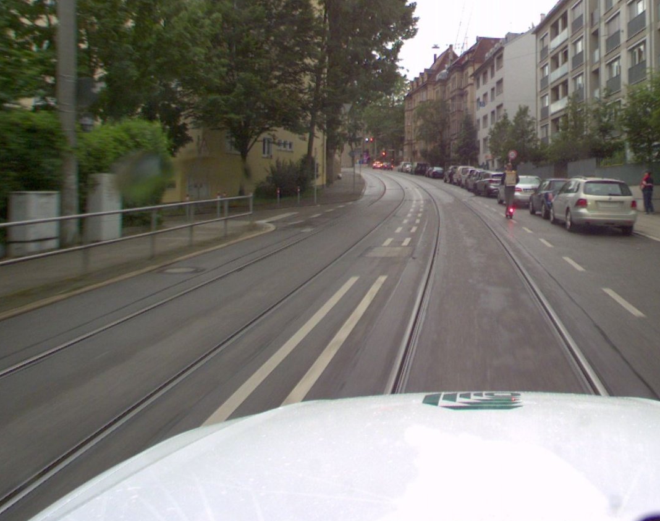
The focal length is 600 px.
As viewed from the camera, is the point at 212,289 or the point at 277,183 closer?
the point at 212,289

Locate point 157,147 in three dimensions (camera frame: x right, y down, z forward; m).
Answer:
(-4.26, -2.94, 16.60)

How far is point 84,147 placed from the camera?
45.0 feet

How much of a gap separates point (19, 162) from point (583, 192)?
12.0 meters

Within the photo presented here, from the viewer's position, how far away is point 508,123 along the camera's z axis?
5442 centimetres

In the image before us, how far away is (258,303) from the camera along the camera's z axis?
24.9ft

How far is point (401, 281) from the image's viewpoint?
8.53m

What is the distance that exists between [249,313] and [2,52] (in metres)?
8.10

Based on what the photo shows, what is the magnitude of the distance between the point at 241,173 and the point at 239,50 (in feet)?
23.7

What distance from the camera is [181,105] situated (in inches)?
1214

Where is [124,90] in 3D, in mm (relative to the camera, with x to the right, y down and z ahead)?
(-7089, -6110, 22976)

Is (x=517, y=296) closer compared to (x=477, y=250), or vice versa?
(x=517, y=296)

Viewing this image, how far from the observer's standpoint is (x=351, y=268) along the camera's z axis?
31.9ft

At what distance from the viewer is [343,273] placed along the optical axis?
30.1 ft

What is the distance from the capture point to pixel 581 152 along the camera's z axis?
31.7 meters

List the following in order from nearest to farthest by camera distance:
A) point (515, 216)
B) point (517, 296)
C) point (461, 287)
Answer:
point (517, 296) → point (461, 287) → point (515, 216)

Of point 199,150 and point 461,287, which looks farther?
point 199,150

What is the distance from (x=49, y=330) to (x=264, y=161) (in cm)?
3438

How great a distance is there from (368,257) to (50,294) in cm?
471

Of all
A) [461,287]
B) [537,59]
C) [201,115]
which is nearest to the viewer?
[461,287]

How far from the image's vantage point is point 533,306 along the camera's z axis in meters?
6.40

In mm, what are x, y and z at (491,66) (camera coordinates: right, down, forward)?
(19872, -23419, 69272)

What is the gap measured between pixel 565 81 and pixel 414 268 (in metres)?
42.5
